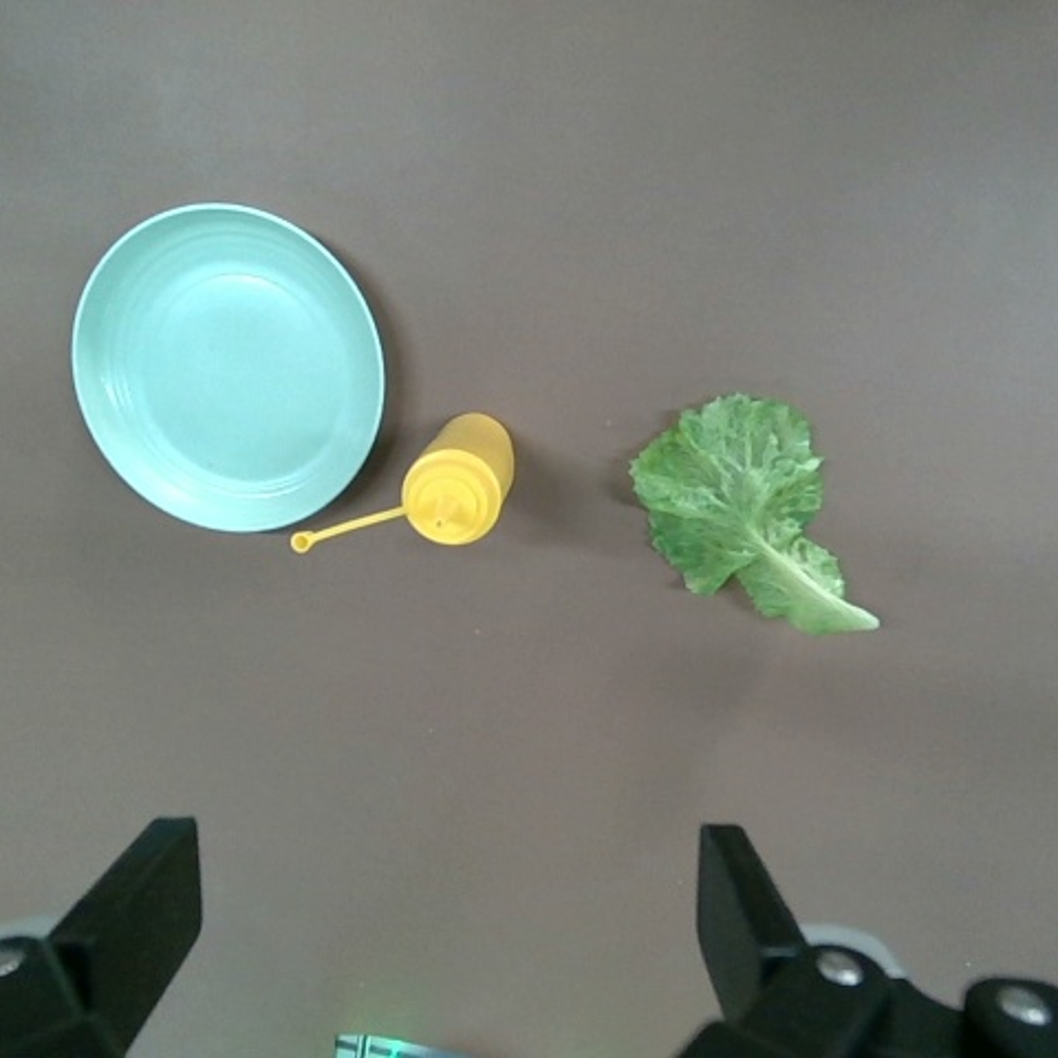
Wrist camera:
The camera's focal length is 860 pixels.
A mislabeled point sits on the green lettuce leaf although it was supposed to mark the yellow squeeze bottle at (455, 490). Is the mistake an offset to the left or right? right
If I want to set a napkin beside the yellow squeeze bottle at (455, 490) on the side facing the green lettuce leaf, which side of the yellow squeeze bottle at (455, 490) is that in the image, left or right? right
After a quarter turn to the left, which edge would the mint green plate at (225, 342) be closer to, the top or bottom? bottom
